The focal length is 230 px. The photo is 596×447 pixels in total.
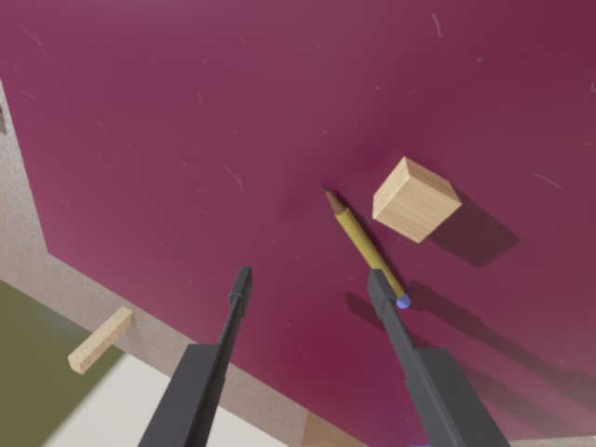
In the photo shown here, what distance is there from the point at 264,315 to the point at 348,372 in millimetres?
132

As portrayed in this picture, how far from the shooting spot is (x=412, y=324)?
0.21 m

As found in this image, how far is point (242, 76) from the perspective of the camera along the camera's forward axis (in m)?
0.14

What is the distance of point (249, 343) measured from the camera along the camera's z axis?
1.071ft

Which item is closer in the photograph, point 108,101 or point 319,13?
point 319,13

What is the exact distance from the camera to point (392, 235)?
0.554ft

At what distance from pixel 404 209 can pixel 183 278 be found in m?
0.26

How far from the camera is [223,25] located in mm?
128

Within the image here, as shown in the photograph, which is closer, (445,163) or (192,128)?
(445,163)

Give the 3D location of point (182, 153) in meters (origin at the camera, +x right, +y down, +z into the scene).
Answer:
(-0.090, -0.055, 0.182)

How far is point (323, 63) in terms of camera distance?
125 millimetres

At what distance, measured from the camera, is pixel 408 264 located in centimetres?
17.8

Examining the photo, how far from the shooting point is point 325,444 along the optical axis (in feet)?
6.20

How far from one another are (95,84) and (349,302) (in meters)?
0.27

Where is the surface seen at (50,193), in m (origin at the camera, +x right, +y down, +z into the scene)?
(-0.282, -0.034, 0.265)

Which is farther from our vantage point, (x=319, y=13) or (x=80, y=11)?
(x=80, y=11)

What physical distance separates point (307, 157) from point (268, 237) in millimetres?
81
